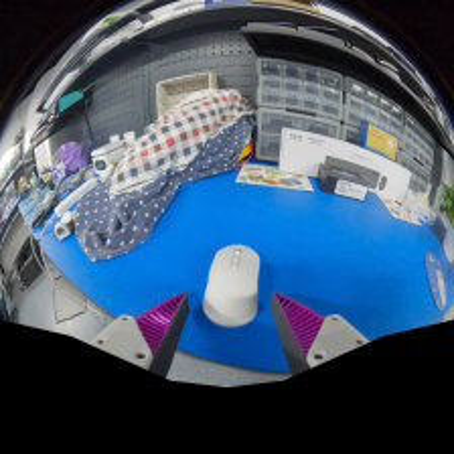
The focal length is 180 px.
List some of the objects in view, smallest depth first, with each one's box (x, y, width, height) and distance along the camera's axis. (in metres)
white computer mouse: [203, 245, 56, 81], 0.198 m
checkered polka dot cloth: [75, 116, 180, 145], 0.313 m
checkered polka dot cloth: [109, 89, 144, 108], 0.376 m
small black box: [318, 164, 51, 37], 0.391 m
clear plastic drawer cabinet: [340, 124, 19, 22], 0.406 m
white product box: [280, 128, 131, 75], 0.455 m
clear plastic drawer cabinet: [255, 107, 85, 55], 0.480 m
beige fabric basket: [156, 73, 63, 43], 0.590 m

